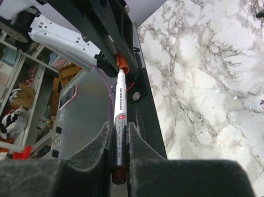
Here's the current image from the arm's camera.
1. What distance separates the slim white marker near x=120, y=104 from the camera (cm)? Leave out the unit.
15.9
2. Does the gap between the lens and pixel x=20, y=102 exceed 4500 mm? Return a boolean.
False
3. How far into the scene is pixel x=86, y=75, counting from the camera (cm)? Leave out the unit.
91.1
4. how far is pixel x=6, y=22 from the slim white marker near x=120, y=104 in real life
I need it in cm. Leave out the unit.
46.4
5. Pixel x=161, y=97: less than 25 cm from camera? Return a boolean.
False
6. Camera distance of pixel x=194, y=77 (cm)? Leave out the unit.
44.5
